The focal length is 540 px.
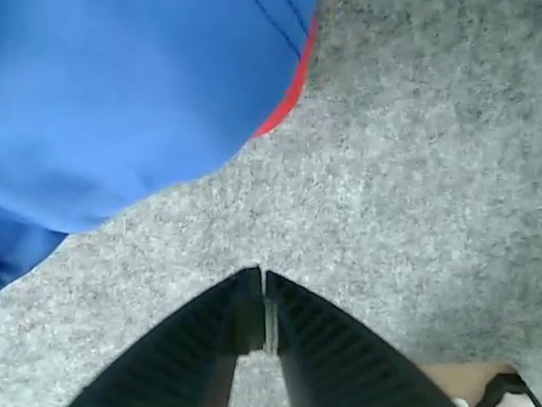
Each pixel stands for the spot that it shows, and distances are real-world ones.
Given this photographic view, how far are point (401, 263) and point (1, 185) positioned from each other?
137mm

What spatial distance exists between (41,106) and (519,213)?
0.163m

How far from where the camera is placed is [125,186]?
0.474 ft

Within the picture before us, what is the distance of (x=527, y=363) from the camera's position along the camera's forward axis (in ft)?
0.723

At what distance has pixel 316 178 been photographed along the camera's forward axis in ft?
0.622

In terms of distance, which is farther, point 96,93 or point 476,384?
point 476,384

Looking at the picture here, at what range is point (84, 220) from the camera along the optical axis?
0.151 meters

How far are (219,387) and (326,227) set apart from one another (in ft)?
0.337

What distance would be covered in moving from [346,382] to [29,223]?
0.097 metres

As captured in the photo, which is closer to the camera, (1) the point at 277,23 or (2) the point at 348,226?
(1) the point at 277,23

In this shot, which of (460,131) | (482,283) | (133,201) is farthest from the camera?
(482,283)

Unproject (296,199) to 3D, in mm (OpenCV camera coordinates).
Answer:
(9, -1, 193)

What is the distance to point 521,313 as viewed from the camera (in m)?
0.212

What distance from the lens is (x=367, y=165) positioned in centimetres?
18.7

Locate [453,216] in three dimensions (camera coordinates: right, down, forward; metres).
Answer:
(0.067, 0.005, 0.195)

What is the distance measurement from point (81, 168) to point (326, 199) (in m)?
0.090

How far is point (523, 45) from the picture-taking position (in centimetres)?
17.1

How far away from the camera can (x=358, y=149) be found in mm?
185

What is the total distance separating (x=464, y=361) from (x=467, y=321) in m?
0.019

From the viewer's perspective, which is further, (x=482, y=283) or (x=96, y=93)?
(x=482, y=283)

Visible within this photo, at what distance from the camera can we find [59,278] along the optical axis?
0.690 ft

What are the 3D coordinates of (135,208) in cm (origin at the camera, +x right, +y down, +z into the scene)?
(-4.9, 0.2, 19.6)

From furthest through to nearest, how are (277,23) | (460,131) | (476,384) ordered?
(476,384)
(460,131)
(277,23)
